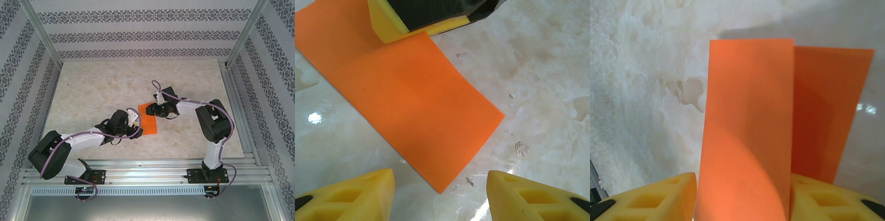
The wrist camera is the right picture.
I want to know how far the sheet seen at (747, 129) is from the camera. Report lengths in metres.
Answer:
Estimated at 0.080 meters.
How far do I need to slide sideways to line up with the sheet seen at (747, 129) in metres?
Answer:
My estimate is 0.004 meters to the right.
